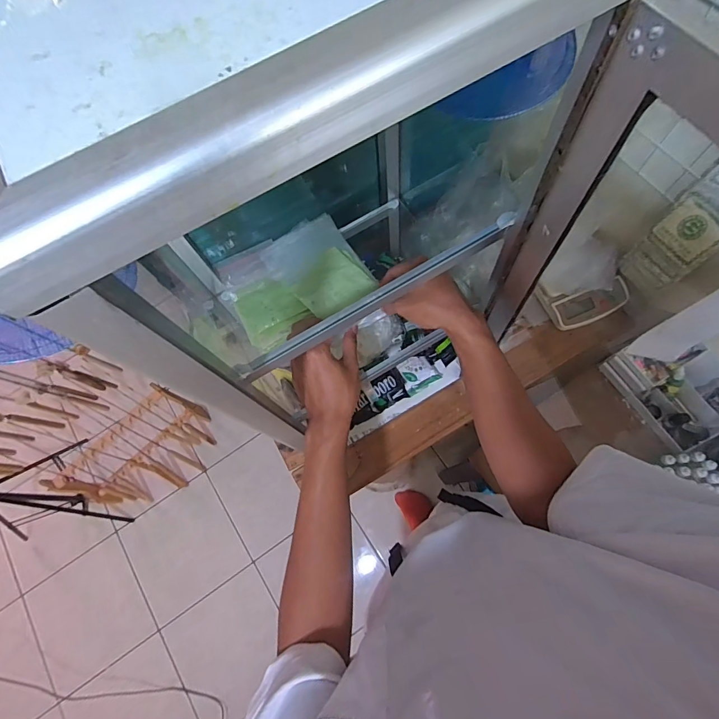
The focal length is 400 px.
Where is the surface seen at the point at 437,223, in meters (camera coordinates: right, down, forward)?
(0.159, -0.276, 0.822)

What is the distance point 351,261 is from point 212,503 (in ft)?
4.290

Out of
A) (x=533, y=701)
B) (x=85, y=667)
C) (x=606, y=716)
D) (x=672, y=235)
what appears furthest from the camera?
(x=85, y=667)

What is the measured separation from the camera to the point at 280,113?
0.503 feet

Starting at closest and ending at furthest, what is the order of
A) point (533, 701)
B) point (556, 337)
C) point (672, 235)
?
1. point (533, 701)
2. point (672, 235)
3. point (556, 337)

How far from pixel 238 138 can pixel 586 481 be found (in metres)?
0.409

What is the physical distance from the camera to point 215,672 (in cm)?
138.4

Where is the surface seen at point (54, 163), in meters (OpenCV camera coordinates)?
(-0.115, -0.074, 0.152)

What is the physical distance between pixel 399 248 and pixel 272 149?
0.670 meters

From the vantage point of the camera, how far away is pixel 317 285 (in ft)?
1.927

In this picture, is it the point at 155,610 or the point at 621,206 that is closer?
the point at 621,206

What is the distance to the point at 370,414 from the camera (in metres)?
0.757

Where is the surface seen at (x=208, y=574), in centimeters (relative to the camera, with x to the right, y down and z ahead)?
(-55.5, 79.0, 148.8)

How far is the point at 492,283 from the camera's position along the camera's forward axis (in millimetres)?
496

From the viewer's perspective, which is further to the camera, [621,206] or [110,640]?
[110,640]

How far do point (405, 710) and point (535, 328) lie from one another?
27.21 inches

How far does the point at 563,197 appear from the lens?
30.5cm

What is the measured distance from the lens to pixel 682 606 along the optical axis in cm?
23.1

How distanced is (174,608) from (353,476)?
1.136m

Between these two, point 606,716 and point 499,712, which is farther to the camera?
point 499,712

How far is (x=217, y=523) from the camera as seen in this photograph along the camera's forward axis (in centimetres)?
153.9

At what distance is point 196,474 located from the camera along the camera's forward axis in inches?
62.52

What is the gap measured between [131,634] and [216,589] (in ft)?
1.027
